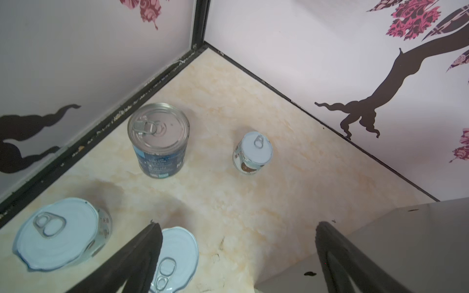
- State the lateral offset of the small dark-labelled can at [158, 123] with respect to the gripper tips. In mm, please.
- Left: 117 millimetres
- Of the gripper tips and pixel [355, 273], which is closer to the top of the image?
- The gripper tips
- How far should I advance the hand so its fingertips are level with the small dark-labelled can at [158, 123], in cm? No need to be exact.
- About 18 centimetres
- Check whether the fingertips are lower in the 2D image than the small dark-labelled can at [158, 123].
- Yes
